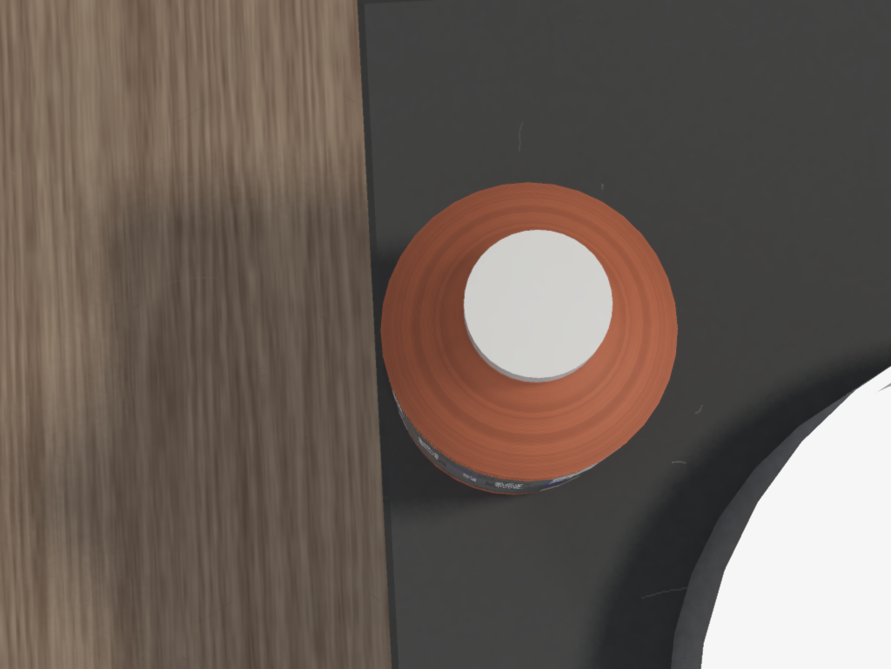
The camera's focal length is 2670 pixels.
dist the spot at pixel column 874, row 523 to the bottle @ column 526, row 336 (m) ... 0.220
closer one (the spot at pixel column 606, row 239, the spot at pixel column 666, row 407) ... spot at pixel column 606, row 239
the bottle @ column 526, row 336 depth estimate (m) ... 0.540
the spot at pixel column 658, row 411 observed depth (m) ... 0.736
nearer item, the spot at pixel column 874, row 523 vs the spot at pixel column 371, row 528 ... spot at pixel column 874, row 523
measured depth of the spot at pixel column 719, row 187 (m) ... 0.741
the spot at pixel column 400, row 365 distance to camera (m) ... 0.593
line length the spot at pixel column 606, row 239 to the spot at pixel column 666, row 407 (m) ... 0.158
